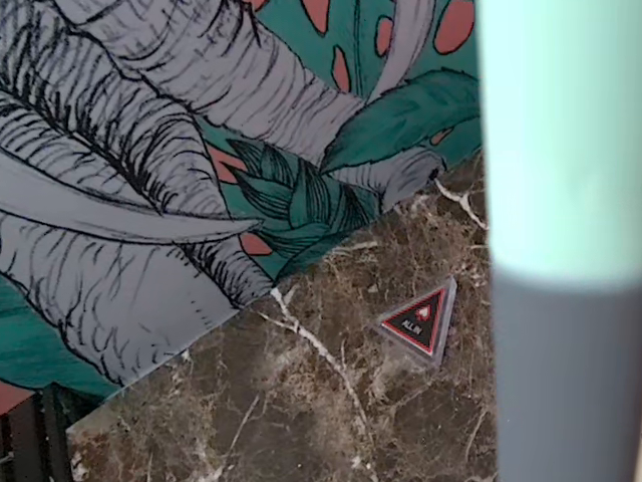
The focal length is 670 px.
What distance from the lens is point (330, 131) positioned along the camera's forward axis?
0.602 m

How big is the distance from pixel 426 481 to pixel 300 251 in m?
0.280

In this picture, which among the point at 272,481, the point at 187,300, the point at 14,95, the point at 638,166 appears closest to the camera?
the point at 638,166

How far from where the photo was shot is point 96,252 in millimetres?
604

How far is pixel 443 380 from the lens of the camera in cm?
46.7

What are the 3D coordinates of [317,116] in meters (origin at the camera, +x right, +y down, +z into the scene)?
(0.004, -0.092, 0.594)

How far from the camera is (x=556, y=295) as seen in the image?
49 mm

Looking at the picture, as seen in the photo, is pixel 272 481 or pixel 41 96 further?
pixel 41 96

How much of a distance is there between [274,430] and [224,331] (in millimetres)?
112

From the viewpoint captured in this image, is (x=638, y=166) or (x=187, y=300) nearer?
(x=638, y=166)

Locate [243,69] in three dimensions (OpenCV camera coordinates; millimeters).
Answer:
(-48, -114, 556)

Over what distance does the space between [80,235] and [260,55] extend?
18.5cm

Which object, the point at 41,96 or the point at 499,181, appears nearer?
the point at 499,181

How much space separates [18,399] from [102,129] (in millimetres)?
243

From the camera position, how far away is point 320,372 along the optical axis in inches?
20.71

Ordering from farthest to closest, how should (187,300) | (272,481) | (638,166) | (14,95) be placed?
1. (187,300)
2. (14,95)
3. (272,481)
4. (638,166)

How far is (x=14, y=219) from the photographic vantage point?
0.573 meters

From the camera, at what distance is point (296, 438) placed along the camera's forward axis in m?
0.500

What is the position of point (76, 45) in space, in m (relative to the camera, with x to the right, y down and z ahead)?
(-0.142, -0.112, 0.518)

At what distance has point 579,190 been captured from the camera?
4.6 centimetres

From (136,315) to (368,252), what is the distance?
20.6 cm

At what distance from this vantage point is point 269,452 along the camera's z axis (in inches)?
19.88

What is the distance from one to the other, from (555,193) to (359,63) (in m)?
0.546
